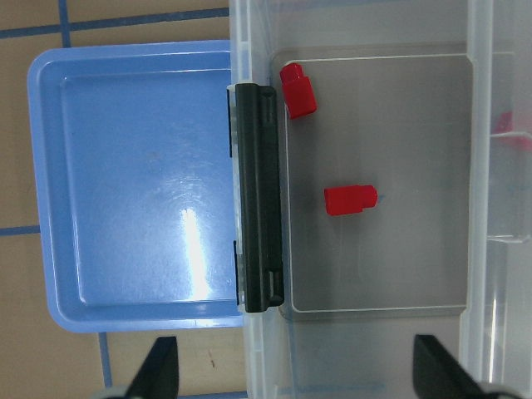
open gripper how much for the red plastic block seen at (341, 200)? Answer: The red plastic block seen at (341, 200): about 31 mm.
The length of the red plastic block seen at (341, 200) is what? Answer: Around 61 mm, longest side.
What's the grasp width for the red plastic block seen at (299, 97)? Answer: Best guess: 32 mm.
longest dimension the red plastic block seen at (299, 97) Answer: close to 60 mm
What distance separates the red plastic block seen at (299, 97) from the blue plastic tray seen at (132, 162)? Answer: About 216 mm.
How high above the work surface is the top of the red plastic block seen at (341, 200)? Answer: It reaches 31 mm.
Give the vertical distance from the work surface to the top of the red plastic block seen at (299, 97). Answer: Its top is 33 mm up.
